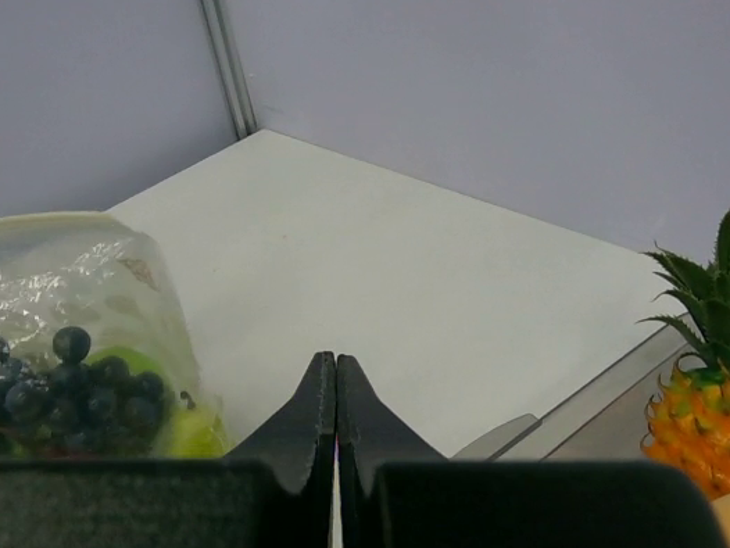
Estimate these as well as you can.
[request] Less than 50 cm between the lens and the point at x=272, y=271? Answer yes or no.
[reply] No.
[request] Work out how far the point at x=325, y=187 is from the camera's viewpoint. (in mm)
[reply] 720 mm.
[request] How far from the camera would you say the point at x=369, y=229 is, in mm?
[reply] 634 mm.
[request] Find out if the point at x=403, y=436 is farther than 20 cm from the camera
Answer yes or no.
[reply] No.
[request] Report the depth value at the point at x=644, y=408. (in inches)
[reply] 13 in.
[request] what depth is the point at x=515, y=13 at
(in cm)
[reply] 52 cm.
